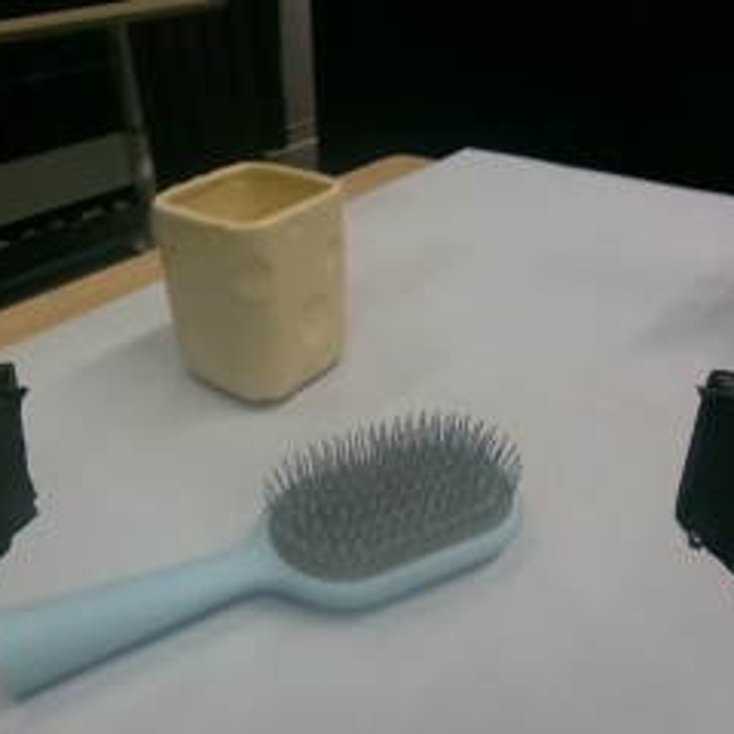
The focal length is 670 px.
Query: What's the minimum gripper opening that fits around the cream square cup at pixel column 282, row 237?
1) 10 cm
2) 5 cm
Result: 1) 10 cm
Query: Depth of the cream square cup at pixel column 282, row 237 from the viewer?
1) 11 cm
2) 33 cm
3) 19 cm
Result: 2) 33 cm
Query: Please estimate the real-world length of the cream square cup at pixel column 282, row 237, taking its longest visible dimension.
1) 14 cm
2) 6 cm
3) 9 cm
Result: 1) 14 cm
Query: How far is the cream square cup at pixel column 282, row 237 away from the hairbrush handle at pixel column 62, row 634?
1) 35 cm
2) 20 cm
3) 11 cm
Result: 2) 20 cm
